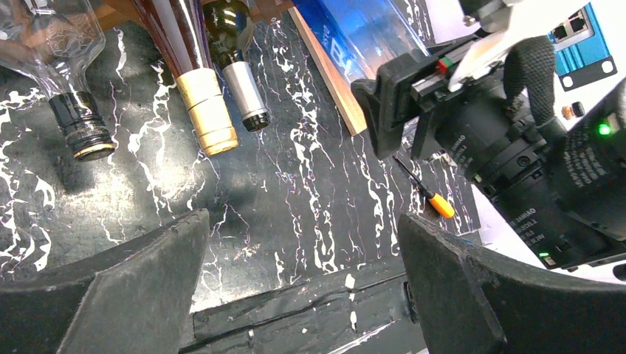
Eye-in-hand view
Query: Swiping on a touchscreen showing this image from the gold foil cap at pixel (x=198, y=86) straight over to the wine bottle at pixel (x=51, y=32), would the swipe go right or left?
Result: left
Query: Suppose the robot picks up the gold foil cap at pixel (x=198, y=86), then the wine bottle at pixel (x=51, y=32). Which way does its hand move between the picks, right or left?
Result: left
